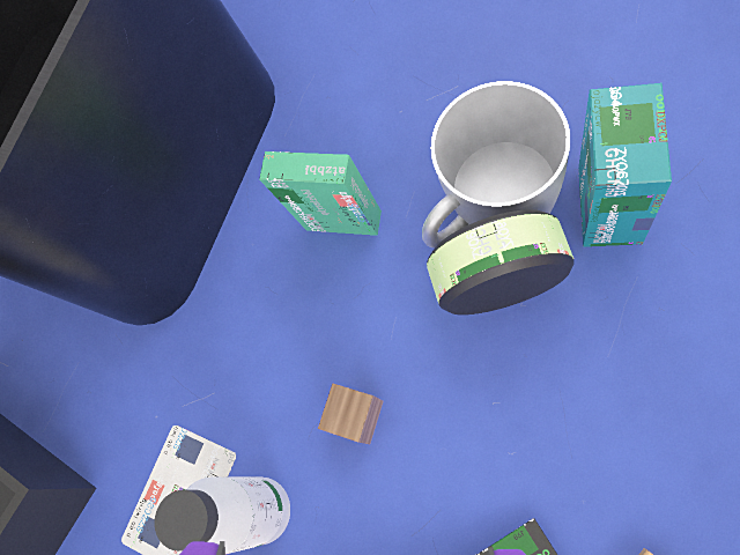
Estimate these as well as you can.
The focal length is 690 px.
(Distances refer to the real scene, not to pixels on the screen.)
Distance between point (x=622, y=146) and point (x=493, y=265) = 9.2 centimetres
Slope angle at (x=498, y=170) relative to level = 0°
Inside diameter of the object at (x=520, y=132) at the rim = 7.8 centimetres
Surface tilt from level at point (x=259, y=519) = 90°
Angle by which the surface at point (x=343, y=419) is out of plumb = 90°
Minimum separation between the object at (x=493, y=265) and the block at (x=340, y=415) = 6.9 centimetres
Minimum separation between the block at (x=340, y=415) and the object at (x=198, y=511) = 4.9 centimetres
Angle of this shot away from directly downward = 21°
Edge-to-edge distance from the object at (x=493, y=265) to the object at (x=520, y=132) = 0.5 centimetres
